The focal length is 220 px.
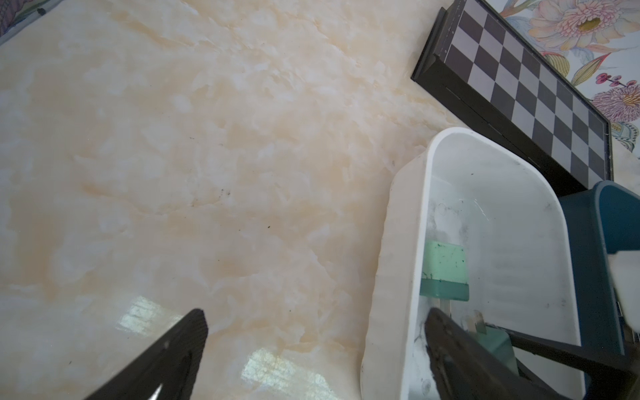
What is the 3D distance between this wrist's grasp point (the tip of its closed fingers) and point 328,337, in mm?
101

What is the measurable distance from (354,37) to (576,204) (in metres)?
0.307

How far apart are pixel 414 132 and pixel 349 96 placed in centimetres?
8.6

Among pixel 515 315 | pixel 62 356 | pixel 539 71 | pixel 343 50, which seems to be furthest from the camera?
pixel 539 71

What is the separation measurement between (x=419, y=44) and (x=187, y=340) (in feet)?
1.226

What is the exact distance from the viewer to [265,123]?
0.671ft

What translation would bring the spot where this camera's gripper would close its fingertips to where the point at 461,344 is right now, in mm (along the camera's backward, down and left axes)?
(20, -3, -49)

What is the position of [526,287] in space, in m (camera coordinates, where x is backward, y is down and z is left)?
(-0.205, 0.079, -0.192)

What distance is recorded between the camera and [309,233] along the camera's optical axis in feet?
0.634

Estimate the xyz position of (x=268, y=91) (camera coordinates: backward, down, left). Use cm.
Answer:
(-21.3, -9.3, 4.7)

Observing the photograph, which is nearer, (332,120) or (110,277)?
(110,277)

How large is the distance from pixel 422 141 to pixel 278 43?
7.41 inches

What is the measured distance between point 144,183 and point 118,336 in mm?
93

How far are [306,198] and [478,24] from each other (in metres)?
0.320

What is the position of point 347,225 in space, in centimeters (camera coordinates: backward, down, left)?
(-20.6, 2.6, -2.8)

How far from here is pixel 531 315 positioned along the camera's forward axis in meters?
0.196

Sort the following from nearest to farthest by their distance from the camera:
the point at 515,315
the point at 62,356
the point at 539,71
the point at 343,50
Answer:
the point at 62,356 → the point at 515,315 → the point at 343,50 → the point at 539,71

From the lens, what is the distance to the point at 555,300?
18.7 centimetres

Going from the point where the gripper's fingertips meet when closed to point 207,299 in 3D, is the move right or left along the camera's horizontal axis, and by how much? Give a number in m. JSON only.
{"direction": "left", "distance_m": 0.078}

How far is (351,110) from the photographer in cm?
23.9

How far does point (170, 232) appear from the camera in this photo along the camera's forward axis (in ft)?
0.529

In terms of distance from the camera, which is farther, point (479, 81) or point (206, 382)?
point (479, 81)

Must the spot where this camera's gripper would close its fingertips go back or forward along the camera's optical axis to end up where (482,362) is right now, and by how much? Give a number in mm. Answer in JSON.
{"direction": "back", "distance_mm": 27}

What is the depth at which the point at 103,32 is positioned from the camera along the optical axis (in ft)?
0.583

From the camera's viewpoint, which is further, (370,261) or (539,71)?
(539,71)

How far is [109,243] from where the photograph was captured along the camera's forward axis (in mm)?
148

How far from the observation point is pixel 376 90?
0.846ft
